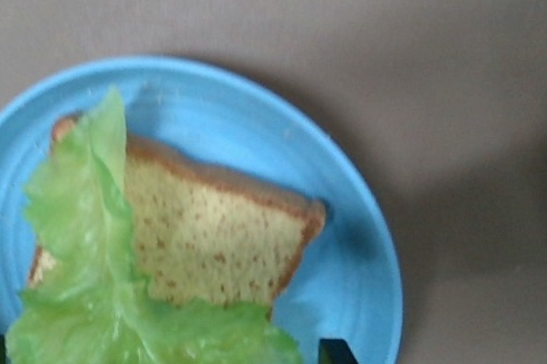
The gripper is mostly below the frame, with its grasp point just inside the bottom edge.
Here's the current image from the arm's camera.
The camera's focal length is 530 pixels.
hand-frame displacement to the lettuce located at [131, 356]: Left: 17 millimetres; down: 23 millimetres; forward: 42 millimetres.
